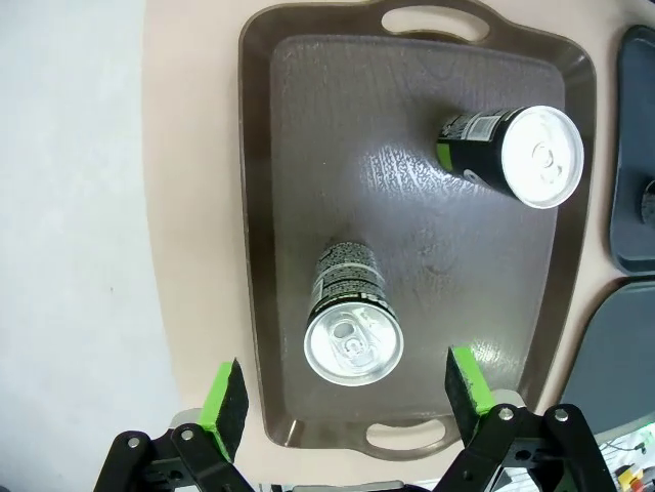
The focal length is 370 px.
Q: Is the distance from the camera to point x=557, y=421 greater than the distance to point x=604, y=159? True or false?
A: false
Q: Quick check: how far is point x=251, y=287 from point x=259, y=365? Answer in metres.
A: 0.075 metres
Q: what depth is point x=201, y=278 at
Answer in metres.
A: 0.305 metres
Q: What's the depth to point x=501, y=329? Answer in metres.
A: 0.323 metres
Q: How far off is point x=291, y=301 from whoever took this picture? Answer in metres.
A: 0.310 metres
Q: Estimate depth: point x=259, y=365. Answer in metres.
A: 0.304 metres
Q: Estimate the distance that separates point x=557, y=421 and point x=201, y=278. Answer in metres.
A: 0.282 metres
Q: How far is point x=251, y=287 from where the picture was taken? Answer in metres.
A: 0.279 metres
